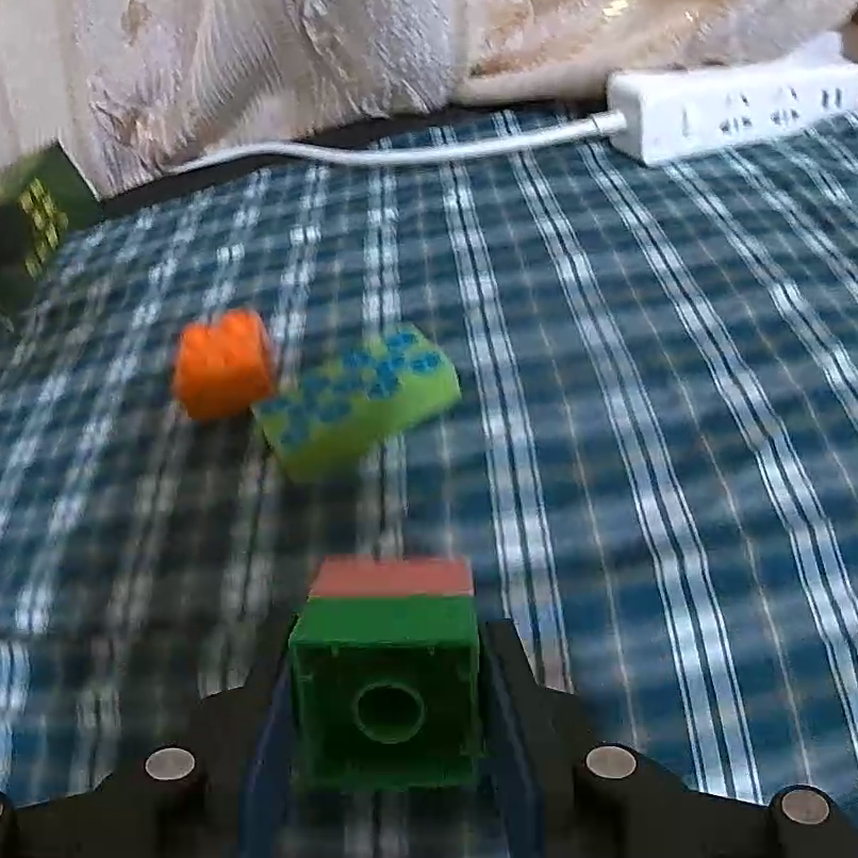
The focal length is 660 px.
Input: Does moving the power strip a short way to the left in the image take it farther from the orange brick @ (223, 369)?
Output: no
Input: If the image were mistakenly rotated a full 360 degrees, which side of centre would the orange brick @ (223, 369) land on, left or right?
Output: left
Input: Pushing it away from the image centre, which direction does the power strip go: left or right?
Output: right
